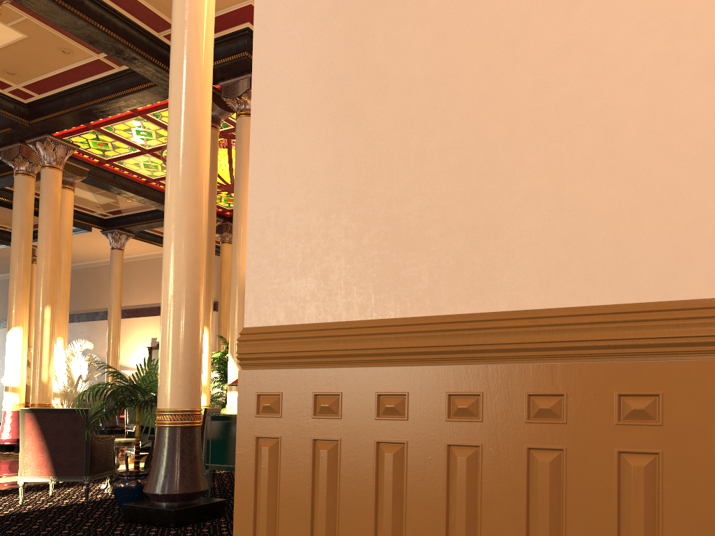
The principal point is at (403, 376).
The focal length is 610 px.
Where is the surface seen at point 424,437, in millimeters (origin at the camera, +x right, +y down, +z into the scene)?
(82, 247, 2422)

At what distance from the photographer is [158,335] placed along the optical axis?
21638mm

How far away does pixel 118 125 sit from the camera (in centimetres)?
1148

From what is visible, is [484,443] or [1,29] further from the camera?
[1,29]

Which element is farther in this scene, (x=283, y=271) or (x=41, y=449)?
(x=41, y=449)

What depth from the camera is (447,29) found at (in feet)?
8.13

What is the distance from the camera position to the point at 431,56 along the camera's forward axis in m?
2.51

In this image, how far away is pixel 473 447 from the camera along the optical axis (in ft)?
7.68

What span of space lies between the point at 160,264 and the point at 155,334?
2536mm

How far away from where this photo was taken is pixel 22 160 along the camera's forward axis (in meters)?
11.7

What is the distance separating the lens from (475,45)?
2.42m

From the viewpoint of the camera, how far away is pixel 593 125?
2.20 metres

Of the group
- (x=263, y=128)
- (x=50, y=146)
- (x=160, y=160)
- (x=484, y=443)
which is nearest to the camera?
(x=484, y=443)

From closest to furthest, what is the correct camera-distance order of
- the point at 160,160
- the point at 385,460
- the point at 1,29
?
1. the point at 385,460
2. the point at 1,29
3. the point at 160,160

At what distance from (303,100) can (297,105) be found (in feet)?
0.11

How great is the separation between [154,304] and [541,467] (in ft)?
72.2

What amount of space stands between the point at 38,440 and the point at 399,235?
4.77m

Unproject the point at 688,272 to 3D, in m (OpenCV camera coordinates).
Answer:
(0.94, -0.35, 2.04)

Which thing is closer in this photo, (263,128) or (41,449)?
(263,128)

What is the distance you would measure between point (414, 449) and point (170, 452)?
3157mm

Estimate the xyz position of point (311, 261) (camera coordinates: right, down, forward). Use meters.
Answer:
(-0.43, -0.52, 2.73)

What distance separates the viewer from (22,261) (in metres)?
11.7

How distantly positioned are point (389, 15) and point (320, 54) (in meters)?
0.37
